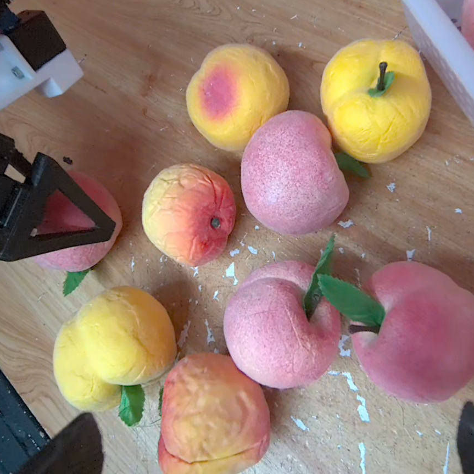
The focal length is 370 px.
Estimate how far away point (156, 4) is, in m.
0.42
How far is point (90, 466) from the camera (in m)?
0.09
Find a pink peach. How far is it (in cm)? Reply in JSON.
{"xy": [282, 345], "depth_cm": 20.7}
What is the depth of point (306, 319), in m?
0.22
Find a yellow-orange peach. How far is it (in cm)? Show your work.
Pixel: (216, 412)
Edges: (162, 416), (269, 427)
Span in pixels = √((269 - 162)² + (427 - 416)²) = 108 px
True span ≈ 6.5 cm
Depth = focal length · true span / span in pixels = 370 · 6.5 / 108 = 22.3 cm
